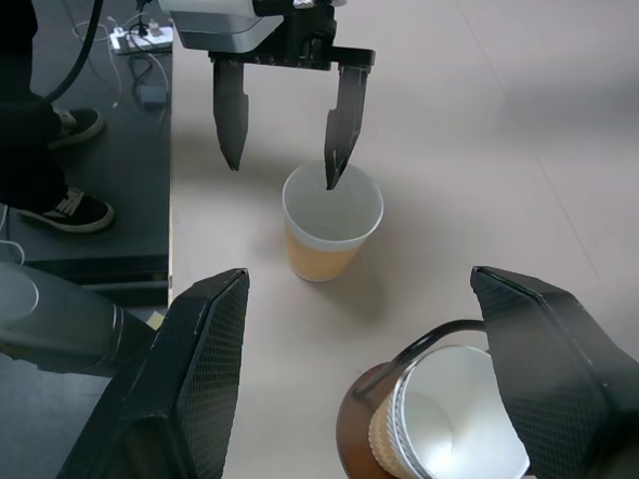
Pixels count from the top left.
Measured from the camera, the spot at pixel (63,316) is 42.6 centimetres away.
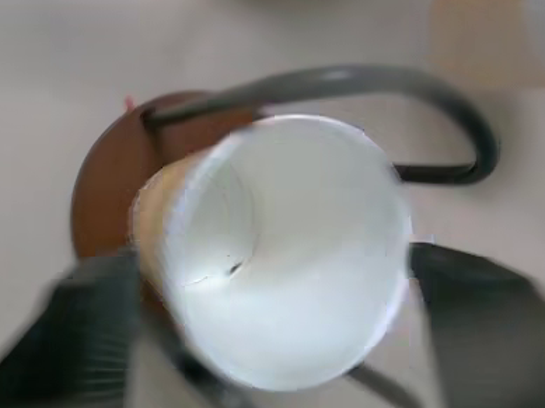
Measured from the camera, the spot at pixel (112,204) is 21.7 centimetres away.
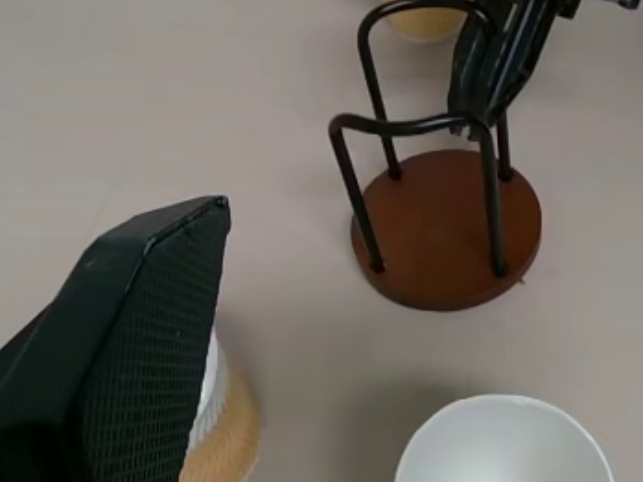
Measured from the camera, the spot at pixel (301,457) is 35.4 centimetres away.
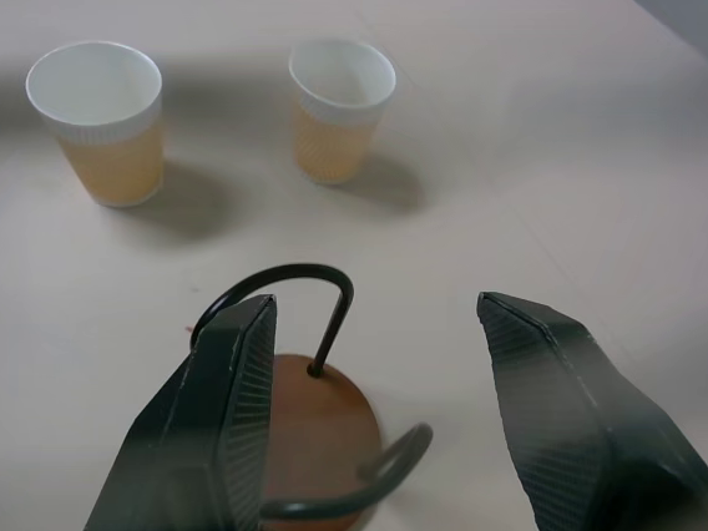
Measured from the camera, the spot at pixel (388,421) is 28.2 centimetres away.
